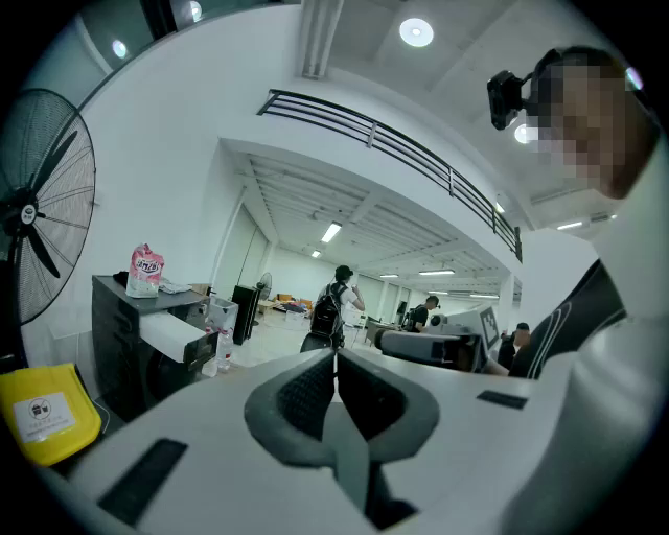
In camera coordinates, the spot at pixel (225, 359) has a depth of 157.5 cm.
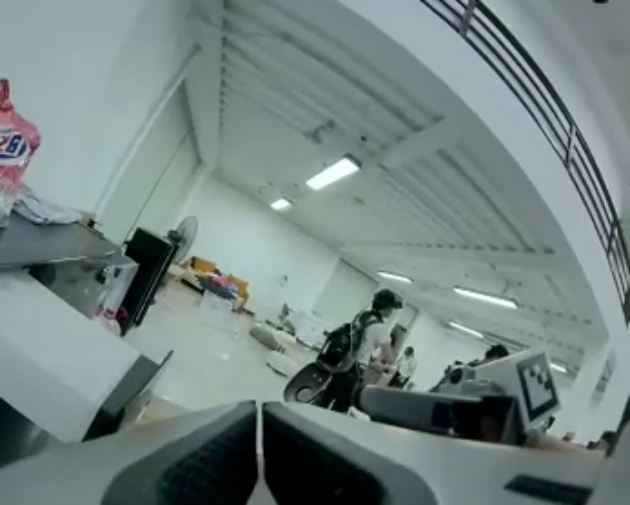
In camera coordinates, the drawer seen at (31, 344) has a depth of 20.7 cm.
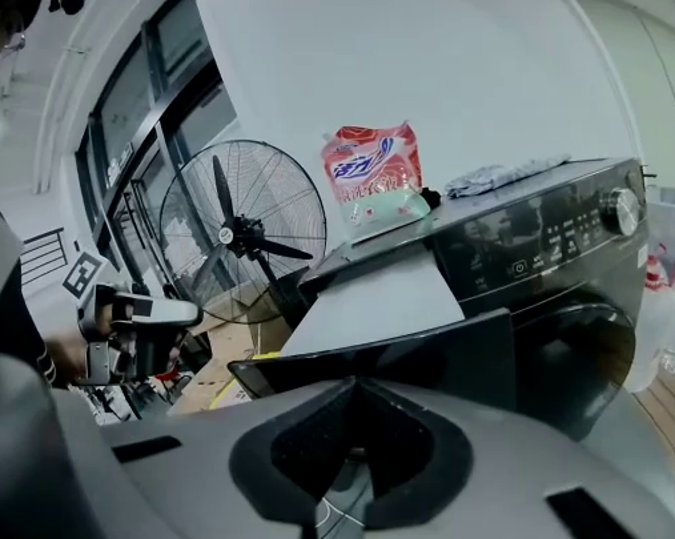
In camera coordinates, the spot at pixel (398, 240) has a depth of 25.9 cm.
